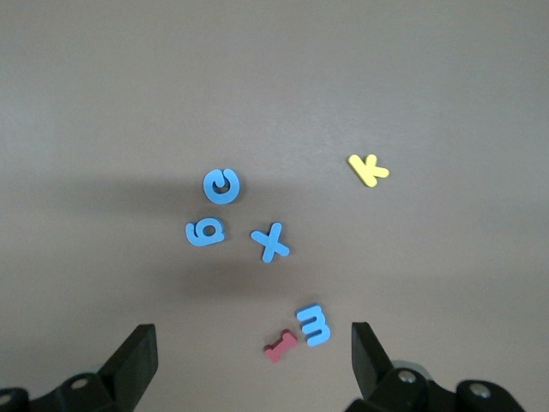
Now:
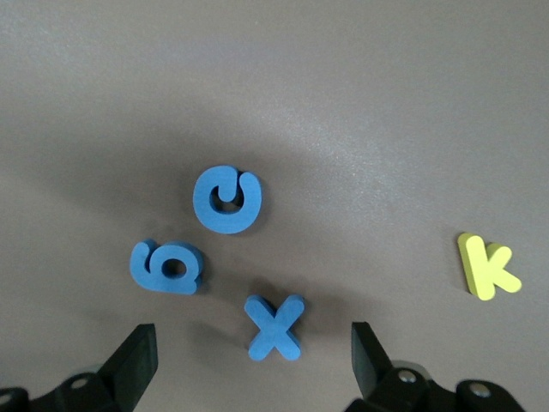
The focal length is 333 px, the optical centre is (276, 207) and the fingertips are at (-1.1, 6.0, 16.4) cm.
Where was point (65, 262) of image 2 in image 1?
[154, 248]
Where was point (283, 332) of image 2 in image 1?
[276, 242]
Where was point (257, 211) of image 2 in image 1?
[238, 186]
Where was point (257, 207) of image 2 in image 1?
[238, 184]
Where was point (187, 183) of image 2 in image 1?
[199, 185]
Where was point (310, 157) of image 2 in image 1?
[254, 149]
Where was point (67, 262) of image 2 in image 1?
[155, 248]
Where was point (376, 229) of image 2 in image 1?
[302, 172]
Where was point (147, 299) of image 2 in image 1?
[201, 252]
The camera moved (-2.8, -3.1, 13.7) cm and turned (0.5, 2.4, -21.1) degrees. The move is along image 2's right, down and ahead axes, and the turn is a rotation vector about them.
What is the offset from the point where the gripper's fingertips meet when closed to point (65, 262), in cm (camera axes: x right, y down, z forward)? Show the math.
In image 1: (154, 248)
Lens distortion: small
Corrected for the turn = (154, 248) rotated by (-0.5, -2.4, 21.1) degrees = (131, 202)
Disparity in x = 131 - 65 = 66 px
Pixels from centre = 131 - 276 = -145 px
Depth = (focal length * move right - pixels from centre * move ahead) / disparity = (333 * (-2.8) - (-145) * 13.7) / 66 = (-932.4 - (-1986.5)) / 66 = 1054.1 / 66 = 16.0 cm
Right of the camera = (x - centre x) * depth / focal length = (65 - 276) * 16.0 / 333 = -10.1 cm
Down from the camera = (y - centre y) * depth / focal length = (262 - 207) * 16.0 / 333 = 2.6 cm
Offset = (right, down, depth) - fingertips = (-10.1, 2.6, 16.0) - (-1.1, 6.0, 16.4) = (-9.0, -3.4, -0.4) cm
Between the fingers? no
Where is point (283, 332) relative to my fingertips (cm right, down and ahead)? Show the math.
In image 1: (276, 242)
Lens distortion: small
Corrected for the turn = (276, 242) rotated by (-0.5, -2.4, 21.1) degrees = (249, 240)
Disparity in y = 240 - 332 = -92 px
Pixels from centre = 240 - 207 = 33 px
Depth = (focal length * move down - pixels from centre * move ahead) / disparity = (333 * (-3.1) - 33 * 13.7) / (-92) = (-1032.3 - 452.1) / (-92) = -1484.4 / (-92) = 16.1 cm
Right of the camera = (x - centre x) * depth / focal length = (283 - 276) * 16.1 / 333 = 0.3 cm
Down from the camera = (y - centre y) * depth / focal length = (332 - 207) * 16.1 / 333 = 6.0 cm
Offset = (right, down, depth) - fingertips = (0.3, 6.0, 16.1) - (-1.1, 6.0, 16.4) = (1.4, 0.0, -0.3) cm
Between the fingers? yes
